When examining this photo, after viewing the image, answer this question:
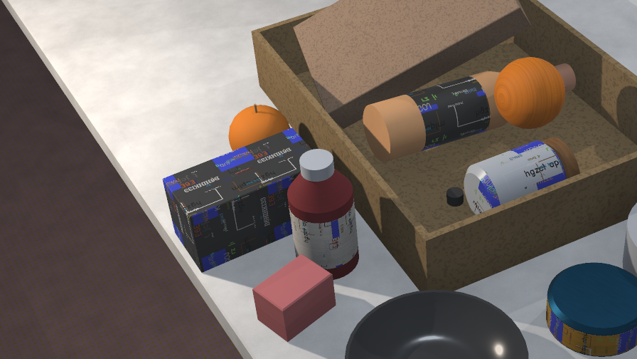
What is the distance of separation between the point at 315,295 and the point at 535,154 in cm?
25.2

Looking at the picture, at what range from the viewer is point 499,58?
4.142 ft

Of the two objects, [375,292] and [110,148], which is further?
[110,148]

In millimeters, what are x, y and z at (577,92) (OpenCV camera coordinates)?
(284, -95, 1191)

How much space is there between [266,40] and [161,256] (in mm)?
1305

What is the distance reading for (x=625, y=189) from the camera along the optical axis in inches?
39.83

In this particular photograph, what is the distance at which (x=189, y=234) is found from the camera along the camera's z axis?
1019 millimetres

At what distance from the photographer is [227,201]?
100.2 cm

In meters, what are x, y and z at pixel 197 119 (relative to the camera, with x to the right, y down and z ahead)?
(-0.137, -0.068, 1.229)

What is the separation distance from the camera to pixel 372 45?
1.15 metres

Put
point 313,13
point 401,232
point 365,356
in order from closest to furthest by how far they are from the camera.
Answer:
point 365,356
point 401,232
point 313,13

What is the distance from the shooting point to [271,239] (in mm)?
1056

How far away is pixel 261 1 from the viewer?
142.0 cm

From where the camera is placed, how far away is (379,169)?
1.13 m

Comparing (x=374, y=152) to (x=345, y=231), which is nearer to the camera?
(x=345, y=231)

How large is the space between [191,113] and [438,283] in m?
0.40

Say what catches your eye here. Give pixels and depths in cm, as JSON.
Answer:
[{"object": "block", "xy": [294, 297], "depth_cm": 94.1}, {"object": "can", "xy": [593, 309], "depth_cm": 90.8}, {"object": "box", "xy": [397, 46], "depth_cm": 113.4}]

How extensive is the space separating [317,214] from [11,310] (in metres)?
1.55
